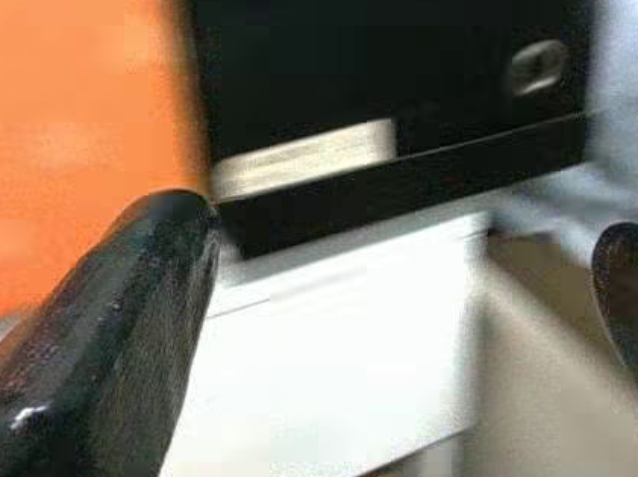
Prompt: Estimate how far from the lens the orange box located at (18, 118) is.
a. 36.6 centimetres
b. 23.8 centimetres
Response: b

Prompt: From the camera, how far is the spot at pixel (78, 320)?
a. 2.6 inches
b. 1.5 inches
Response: a

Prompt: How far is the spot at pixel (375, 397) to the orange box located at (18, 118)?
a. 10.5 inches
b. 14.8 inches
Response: a

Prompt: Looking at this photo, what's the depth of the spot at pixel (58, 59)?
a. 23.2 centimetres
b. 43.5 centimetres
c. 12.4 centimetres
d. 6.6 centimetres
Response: a

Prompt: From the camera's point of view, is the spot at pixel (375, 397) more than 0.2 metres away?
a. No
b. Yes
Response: b

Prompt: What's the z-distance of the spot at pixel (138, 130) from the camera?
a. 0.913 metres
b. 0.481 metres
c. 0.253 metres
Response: c

